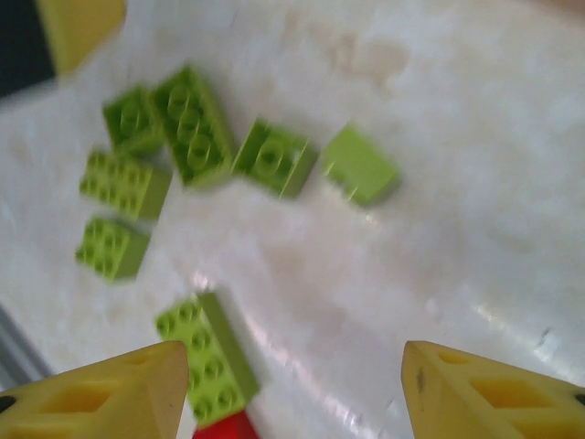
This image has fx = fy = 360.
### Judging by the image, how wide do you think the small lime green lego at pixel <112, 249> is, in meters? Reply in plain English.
0.036 metres, roughly.

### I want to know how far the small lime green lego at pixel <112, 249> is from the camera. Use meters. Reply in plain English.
Looks like 0.209 metres.

